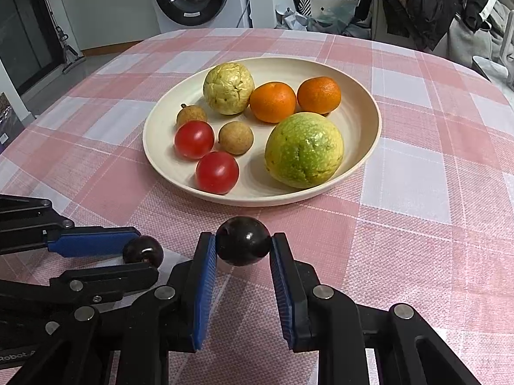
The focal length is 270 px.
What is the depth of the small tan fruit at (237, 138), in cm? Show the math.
Actual span ≈ 2.4 cm
Endpoints: (220, 129), (251, 145)
Span in pixels = √((251 − 220)² + (145 − 129)²) = 35 px
Depth = focal length × actual span ÷ span in pixels = 270 × 2.4 ÷ 35 = 18.5 cm
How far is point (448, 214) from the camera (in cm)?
13.5
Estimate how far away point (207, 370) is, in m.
0.100
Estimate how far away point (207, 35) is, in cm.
40.0
